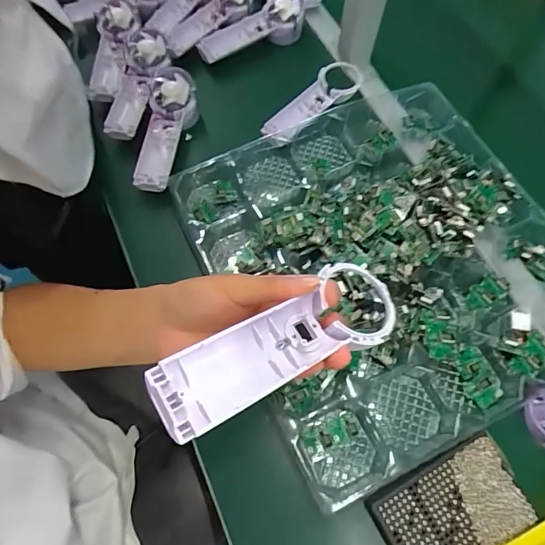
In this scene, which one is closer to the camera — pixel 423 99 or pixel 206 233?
pixel 206 233

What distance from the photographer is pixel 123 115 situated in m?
0.54

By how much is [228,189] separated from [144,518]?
385 mm

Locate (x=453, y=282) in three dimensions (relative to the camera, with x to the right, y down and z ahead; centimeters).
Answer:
(20.7, 1.2, 46.3)

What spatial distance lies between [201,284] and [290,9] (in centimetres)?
51.2

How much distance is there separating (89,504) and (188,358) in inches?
12.02

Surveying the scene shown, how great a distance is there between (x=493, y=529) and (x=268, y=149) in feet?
1.57

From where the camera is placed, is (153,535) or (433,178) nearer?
(153,535)

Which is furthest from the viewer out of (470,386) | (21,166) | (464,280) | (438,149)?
(438,149)

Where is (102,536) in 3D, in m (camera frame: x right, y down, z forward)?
(-0.172, 0.267, 0.409)

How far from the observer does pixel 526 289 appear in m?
0.47

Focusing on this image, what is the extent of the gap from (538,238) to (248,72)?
455 mm

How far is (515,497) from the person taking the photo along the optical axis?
14.87 inches

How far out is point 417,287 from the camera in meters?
0.46

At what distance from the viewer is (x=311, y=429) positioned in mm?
415

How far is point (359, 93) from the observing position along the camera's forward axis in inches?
22.64

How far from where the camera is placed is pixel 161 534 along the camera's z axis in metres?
0.44

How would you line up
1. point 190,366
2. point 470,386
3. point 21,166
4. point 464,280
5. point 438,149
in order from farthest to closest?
point 438,149 → point 464,280 → point 470,386 → point 21,166 → point 190,366

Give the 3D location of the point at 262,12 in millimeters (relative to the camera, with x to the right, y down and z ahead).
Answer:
(-15, -388, 604)

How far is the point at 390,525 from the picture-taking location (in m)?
0.38

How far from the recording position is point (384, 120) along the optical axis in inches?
22.43

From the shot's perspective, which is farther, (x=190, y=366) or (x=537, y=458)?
(x=537, y=458)

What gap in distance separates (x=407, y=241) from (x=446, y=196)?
0.09m
